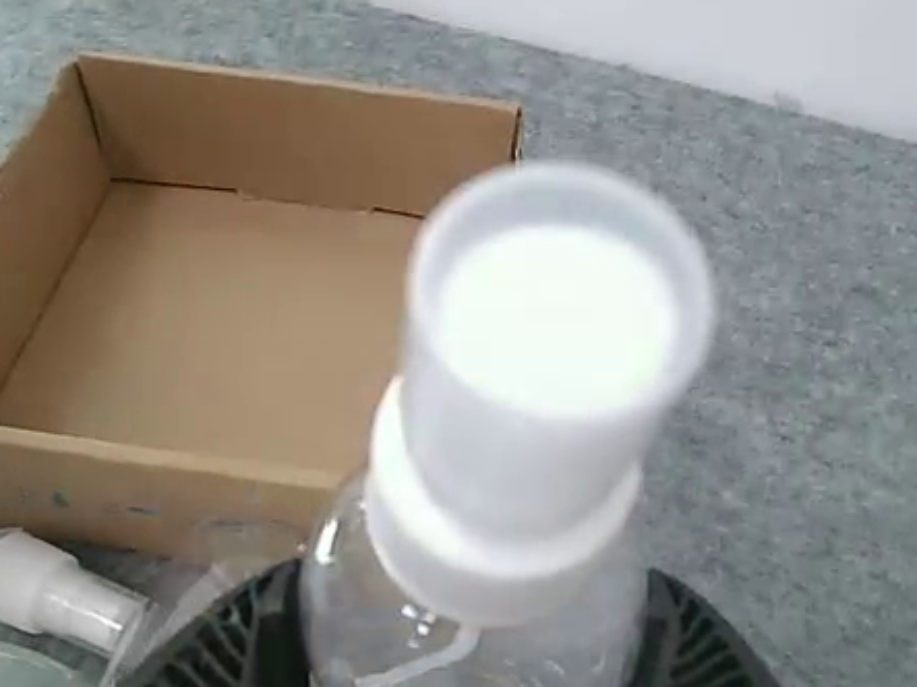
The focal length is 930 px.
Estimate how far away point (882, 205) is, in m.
0.334
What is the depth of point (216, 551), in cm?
24.7
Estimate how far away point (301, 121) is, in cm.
30.2
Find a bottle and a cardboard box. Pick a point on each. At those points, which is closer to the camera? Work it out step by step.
Bottle: pixel (479, 549), depth ~ 8.4 cm
Cardboard box: pixel (148, 348), depth ~ 29.6 cm
Depths: 8.4 < 29.6
Answer: bottle
